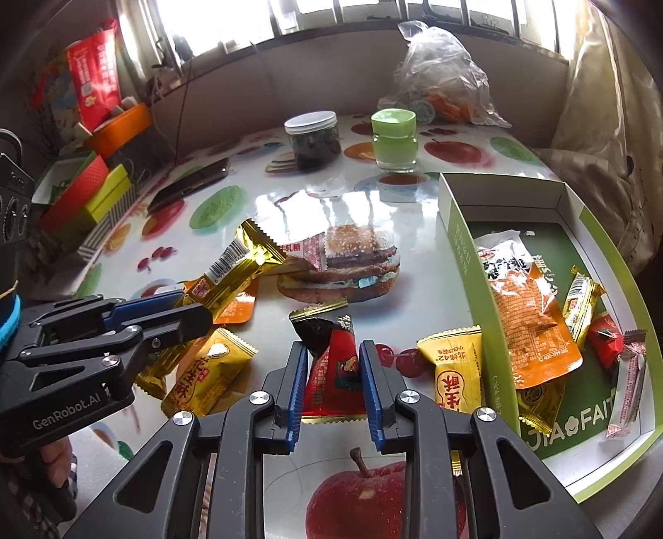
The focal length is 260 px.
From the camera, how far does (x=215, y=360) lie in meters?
0.14

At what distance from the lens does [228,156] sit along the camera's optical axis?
42.5cm

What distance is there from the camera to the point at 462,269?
0.524 feet

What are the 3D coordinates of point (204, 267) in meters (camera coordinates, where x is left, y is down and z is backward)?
(0.121, -0.014, -0.224)

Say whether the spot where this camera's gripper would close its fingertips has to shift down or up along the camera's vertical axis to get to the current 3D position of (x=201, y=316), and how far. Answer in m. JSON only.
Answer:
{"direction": "up", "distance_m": 0.018}

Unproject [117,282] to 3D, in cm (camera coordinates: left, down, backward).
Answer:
(28.2, 0.0, -24.9)

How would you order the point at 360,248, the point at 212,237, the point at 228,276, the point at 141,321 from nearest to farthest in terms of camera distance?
1. the point at 141,321
2. the point at 228,276
3. the point at 360,248
4. the point at 212,237

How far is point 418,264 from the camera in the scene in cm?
17.9

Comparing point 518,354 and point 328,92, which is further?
point 328,92

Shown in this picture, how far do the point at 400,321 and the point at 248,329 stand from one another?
0.338ft

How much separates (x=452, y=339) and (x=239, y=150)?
1.595ft

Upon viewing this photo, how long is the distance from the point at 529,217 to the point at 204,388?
0.972 feet

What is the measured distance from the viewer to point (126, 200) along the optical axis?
1.392 feet

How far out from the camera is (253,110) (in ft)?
1.58

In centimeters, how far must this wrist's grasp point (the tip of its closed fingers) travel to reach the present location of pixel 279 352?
4.4

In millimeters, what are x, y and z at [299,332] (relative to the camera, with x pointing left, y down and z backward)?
(15, 23, -117)

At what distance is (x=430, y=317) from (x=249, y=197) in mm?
249

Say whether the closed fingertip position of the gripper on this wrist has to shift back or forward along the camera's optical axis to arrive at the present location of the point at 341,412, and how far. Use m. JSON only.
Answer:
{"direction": "back", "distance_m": 0.032}

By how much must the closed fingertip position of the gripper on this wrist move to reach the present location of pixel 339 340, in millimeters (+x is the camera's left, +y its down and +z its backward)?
(-3, -11, 18)

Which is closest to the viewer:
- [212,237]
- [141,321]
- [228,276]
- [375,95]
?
[141,321]

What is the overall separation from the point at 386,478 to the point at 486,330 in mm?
94

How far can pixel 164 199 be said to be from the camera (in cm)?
34.8

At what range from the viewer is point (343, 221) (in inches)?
8.83

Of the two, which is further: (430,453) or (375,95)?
(375,95)

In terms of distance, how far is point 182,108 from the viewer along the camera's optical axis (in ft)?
1.50

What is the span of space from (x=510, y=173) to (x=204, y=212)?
395mm

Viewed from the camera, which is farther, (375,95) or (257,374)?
(375,95)
